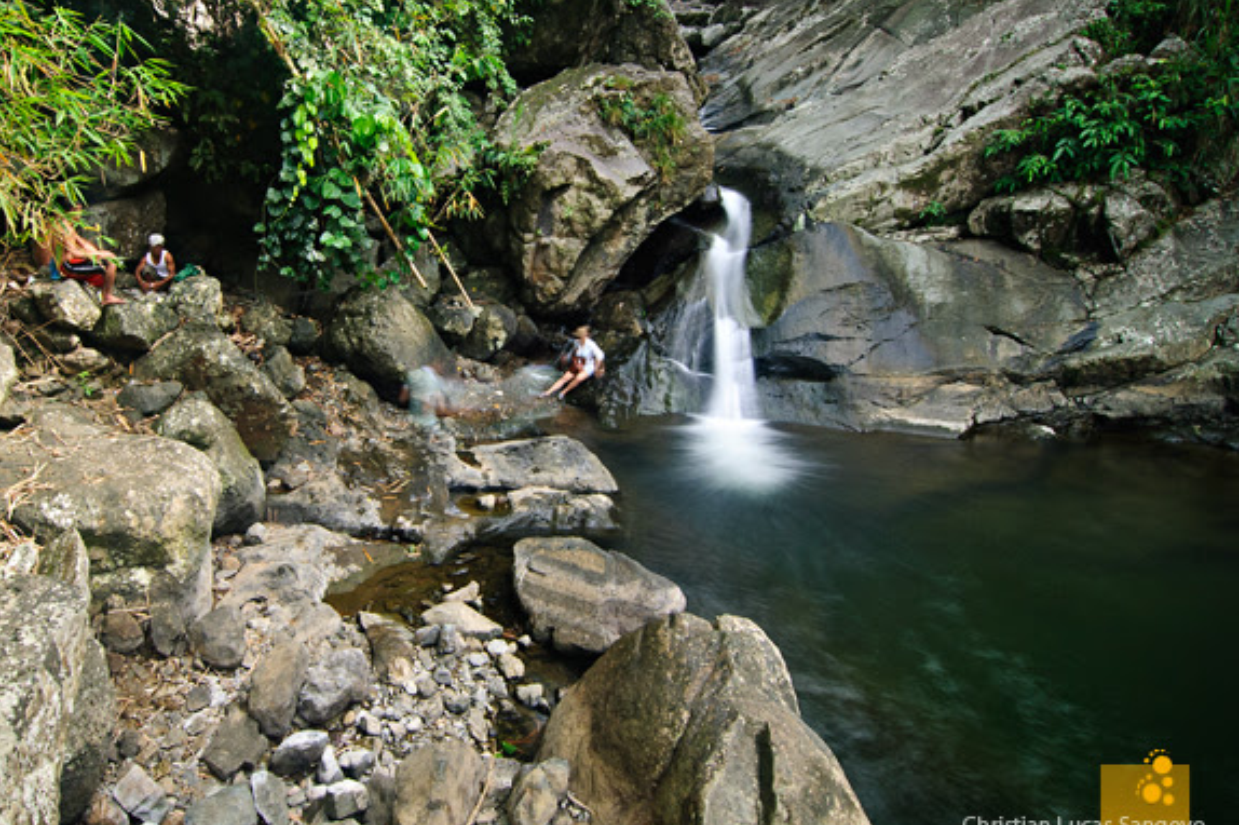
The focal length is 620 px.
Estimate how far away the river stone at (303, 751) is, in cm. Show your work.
Edges: (277, 775), (322, 730)
True span ≈ 30.0 cm
Span in the image = sqrt((322 - 277)^2 + (775 - 730)^2) = 64 px
Depth = focal length * true span / span in the image = 620 * 30.0 / 64 = 290.6 cm
